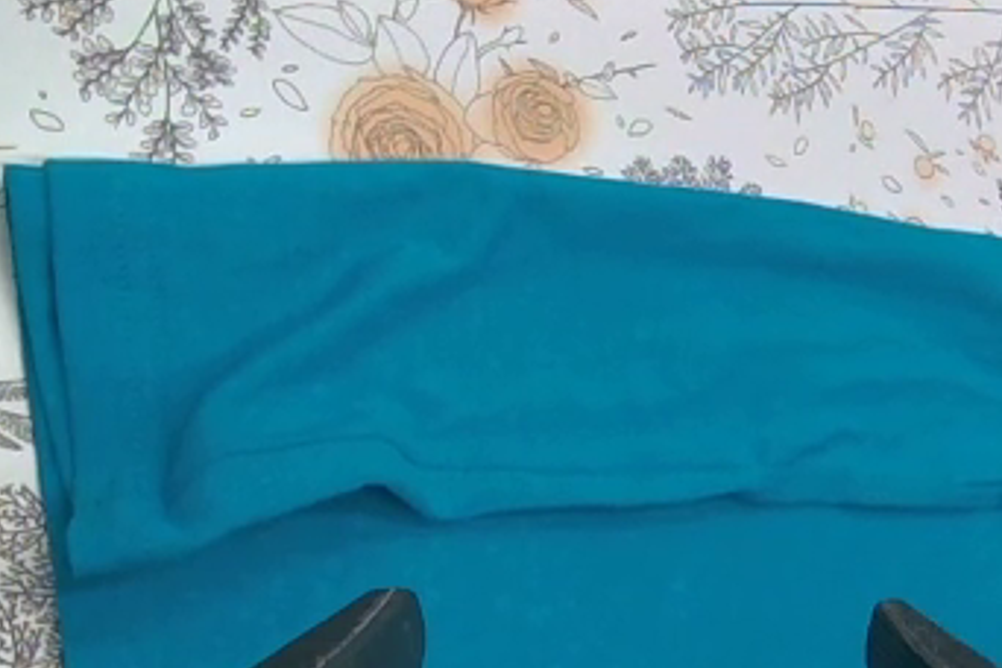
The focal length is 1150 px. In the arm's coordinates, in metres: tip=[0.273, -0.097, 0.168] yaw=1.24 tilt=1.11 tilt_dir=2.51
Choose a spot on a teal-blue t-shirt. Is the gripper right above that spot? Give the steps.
Teal-blue t-shirt: pixel (651, 432)
Going straight down, the gripper lands at: (315, 629)
Offset right in the picture: about 0.090 m
Offset up in the picture: about 0.056 m
Picture right, in the arm's axes = (cos(yaw), sin(yaw)) = (cos(1.24), sin(1.24)) = (0.325, 0.946)
Picture up, in the arm's axes = (-sin(yaw), cos(yaw)) = (-0.946, 0.325)
Move = offset right * picture right + offset up * picture up = 0.090 * (0.325, 0.946) + 0.056 * (-0.946, 0.325) = (-0.024, 0.103) m
New position = tip + move = (0.273, -0.097) + (-0.024, 0.103) = (0.249, 0.006) m
Length of the move = sqrt((-0.024)^2 + 0.103^2) = 0.106 m
Lined up (within 0.02 m)? 0.106 >= 0.02, so no
